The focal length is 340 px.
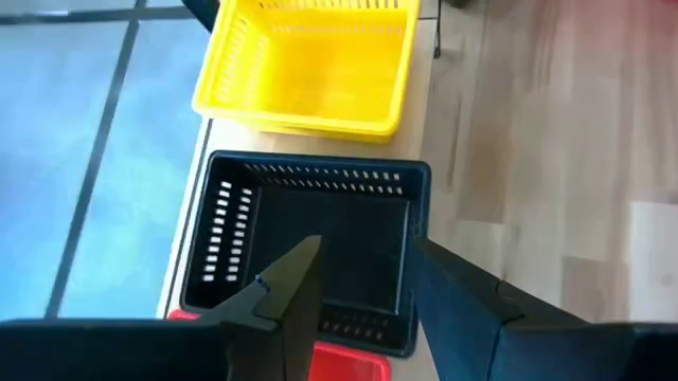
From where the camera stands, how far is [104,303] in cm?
142.9

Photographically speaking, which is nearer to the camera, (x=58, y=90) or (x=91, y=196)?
(x=91, y=196)

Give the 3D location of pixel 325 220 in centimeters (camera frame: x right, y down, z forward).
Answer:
(-1.4, 2.4, 30.8)

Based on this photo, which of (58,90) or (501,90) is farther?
(58,90)

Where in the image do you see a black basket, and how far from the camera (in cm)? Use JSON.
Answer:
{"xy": [356, 231], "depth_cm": 29.9}

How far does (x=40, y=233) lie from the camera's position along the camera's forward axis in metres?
1.603

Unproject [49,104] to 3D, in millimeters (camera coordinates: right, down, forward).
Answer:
(-1519, -466, 1762)

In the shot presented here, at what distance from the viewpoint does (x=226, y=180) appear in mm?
295

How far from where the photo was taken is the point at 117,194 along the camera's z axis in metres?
1.527

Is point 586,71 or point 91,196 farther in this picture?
point 91,196

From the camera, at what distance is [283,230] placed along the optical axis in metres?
0.317

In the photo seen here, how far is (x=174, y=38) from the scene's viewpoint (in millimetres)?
1628

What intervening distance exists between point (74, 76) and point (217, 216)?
6.697ft

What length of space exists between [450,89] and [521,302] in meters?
0.291

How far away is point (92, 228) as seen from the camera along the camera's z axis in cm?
152.6

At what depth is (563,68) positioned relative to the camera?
298 mm

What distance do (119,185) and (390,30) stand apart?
1.617 meters

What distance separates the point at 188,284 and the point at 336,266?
11.9cm
